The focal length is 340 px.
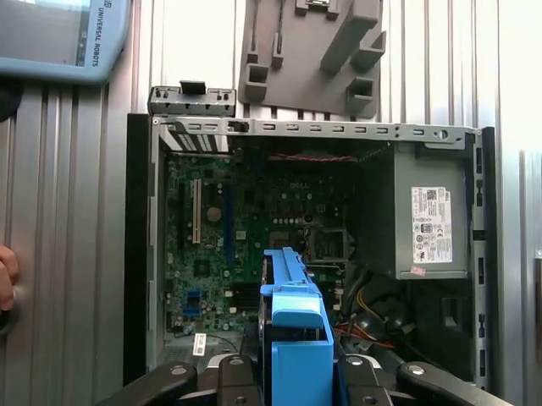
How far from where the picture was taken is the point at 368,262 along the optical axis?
0.406 m

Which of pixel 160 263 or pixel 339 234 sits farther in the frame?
pixel 339 234

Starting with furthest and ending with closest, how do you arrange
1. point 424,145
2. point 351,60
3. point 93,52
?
point 351,60 → point 93,52 → point 424,145

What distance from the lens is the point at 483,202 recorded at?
336 mm

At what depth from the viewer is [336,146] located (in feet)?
1.093

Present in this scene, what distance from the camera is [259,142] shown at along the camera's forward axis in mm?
330

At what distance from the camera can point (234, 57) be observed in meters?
0.491

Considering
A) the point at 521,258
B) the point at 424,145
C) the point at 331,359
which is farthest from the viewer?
the point at 521,258

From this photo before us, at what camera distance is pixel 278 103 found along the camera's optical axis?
0.486 m

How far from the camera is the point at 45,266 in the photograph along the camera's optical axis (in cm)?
45.2

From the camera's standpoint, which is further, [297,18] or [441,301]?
[297,18]

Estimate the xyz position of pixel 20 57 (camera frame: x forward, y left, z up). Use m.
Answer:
(0.428, 0.323, 0.194)

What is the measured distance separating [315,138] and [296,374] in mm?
242

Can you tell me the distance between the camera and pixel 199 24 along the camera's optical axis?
19.20 inches

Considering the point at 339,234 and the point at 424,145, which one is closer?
the point at 424,145

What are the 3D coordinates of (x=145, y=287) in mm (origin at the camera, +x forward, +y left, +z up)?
(297, 112, -71)

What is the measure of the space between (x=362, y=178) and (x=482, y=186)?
137 millimetres

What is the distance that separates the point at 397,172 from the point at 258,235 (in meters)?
0.204

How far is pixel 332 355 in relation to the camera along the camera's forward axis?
11.4cm

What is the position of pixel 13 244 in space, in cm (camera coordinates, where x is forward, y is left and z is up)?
(44.9, 34.8, -4.9)

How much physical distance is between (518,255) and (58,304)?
68.9 centimetres

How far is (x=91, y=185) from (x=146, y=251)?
22.7 centimetres

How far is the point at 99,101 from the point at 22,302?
29.3 centimetres
